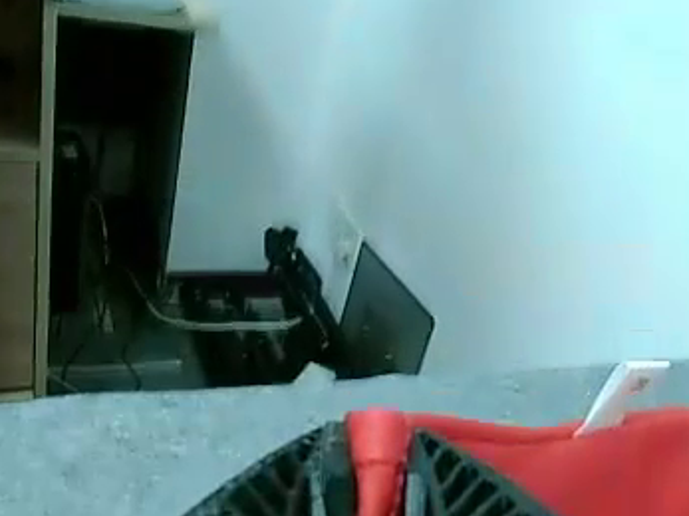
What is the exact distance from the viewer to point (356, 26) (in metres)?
1.425

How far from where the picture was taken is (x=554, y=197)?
3.353 feet

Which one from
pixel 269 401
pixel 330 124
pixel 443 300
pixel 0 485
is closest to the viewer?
pixel 0 485

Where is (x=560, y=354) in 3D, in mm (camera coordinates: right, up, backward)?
(248, -110, -1019)

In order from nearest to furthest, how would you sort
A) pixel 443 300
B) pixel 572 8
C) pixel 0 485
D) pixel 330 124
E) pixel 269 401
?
pixel 0 485 < pixel 269 401 < pixel 572 8 < pixel 443 300 < pixel 330 124

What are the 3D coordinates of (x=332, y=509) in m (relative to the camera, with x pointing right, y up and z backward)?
(-0.002, -0.034, -0.122)

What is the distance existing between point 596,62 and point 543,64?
0.290 feet

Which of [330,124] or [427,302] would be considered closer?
[427,302]

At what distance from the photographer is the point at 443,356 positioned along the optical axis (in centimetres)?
125.6

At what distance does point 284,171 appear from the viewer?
1.719m

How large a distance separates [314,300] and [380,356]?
24.3 centimetres

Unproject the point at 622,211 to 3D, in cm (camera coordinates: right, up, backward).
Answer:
(28.8, 4.9, -92.3)

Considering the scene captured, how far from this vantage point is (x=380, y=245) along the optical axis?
4.659 ft

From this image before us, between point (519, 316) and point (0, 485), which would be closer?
point (0, 485)

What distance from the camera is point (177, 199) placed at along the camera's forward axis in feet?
5.667

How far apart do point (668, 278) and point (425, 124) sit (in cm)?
49.0

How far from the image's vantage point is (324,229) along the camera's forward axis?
5.262 feet

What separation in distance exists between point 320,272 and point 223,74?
40.3cm

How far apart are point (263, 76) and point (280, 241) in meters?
0.301

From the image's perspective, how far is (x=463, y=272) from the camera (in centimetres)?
119.7

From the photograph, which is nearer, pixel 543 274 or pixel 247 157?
pixel 543 274

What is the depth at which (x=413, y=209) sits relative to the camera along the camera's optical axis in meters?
1.312

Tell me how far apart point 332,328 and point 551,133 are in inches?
25.43
